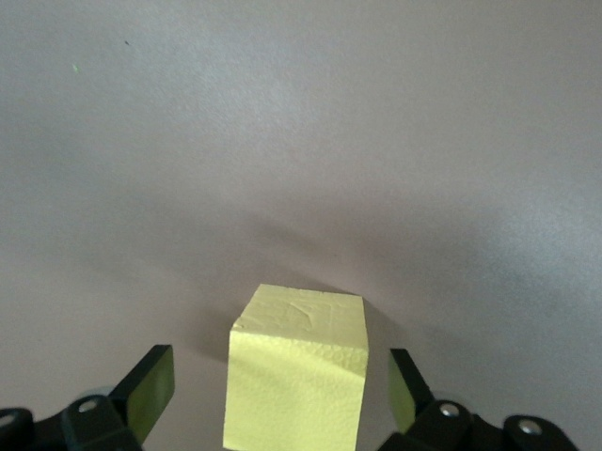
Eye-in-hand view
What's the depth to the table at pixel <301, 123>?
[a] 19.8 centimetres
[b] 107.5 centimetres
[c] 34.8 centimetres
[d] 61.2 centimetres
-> [a]
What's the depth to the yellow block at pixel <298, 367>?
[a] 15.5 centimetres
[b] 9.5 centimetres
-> [a]
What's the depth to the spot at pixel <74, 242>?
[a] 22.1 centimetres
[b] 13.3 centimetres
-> [a]
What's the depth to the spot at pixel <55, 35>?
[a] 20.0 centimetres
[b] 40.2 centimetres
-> [a]
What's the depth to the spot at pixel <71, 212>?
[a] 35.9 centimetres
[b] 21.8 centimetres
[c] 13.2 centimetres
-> [b]
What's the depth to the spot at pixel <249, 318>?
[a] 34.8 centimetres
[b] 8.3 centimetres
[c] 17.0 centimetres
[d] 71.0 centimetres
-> [c]
